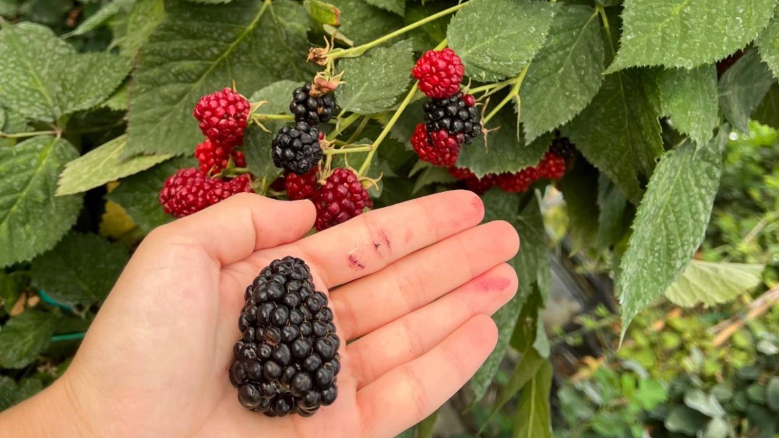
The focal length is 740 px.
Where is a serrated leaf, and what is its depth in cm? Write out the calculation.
Pixel: (524, 273)
Edges: (481, 397), (533, 198)
Apparent size = √((533 - 481)² + (397 - 198)²) = 206 px
Real size ≈ 9.2 cm
Depth = focal length × real size / apparent size = 740 × 9.2 / 206 = 33.0 cm
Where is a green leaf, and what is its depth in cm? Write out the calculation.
Pixel: (670, 223)
Edges: (623, 335), (723, 126)
Apparent size = √((723 - 623)² + (335 - 126)²) = 232 px
Real size ≈ 8.7 cm
Depth = focal length × real size / apparent size = 740 × 8.7 / 232 = 27.7 cm
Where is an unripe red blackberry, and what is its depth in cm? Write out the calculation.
Pixel: (340, 199)
Edges: (315, 225), (358, 178)
Apparent size = √((358 - 315)² + (225 - 178)²) = 64 px
Real size ≈ 2.1 cm
Depth = focal length × real size / apparent size = 740 × 2.1 / 64 = 24.3 cm
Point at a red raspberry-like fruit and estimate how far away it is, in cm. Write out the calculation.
Pixel: (197, 191)
Edges: (159, 197), (251, 181)
Apparent size = √((251 - 159)² + (197 - 181)²) = 93 px
Real size ≈ 3.1 cm
Depth = focal length × real size / apparent size = 740 × 3.1 / 93 = 24.7 cm
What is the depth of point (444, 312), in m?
0.287
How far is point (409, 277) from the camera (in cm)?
28.9
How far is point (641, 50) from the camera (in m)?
0.245
